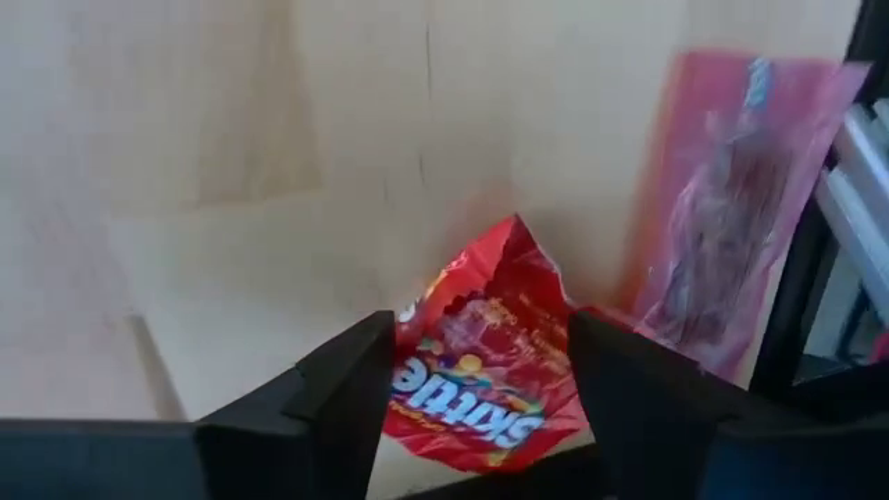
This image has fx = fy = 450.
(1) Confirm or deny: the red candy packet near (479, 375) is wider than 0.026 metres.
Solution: yes
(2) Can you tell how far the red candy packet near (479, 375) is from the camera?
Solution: 0.108 metres
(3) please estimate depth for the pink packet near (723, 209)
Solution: 0.129 metres
